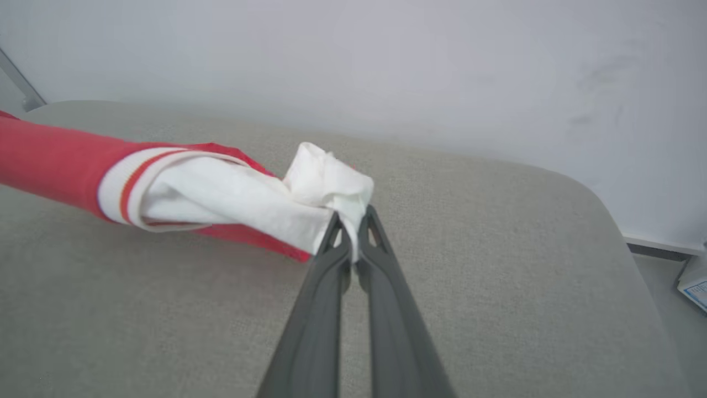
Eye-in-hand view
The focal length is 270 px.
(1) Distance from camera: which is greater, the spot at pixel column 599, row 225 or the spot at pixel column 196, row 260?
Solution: the spot at pixel column 599, row 225
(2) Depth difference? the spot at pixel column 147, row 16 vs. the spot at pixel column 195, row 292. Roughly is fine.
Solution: around 0.27 m
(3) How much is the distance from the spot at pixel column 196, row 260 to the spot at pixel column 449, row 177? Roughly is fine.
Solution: around 0.35 m
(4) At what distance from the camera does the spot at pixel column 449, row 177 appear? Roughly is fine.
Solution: around 0.40 m
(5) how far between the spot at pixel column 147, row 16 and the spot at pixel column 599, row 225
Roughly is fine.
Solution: around 0.89 m
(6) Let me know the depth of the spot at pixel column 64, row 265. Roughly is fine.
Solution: around 0.28 m
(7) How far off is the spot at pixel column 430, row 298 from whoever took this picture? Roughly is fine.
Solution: around 0.28 m
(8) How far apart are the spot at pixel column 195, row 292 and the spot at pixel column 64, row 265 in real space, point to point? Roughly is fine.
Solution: around 0.16 m
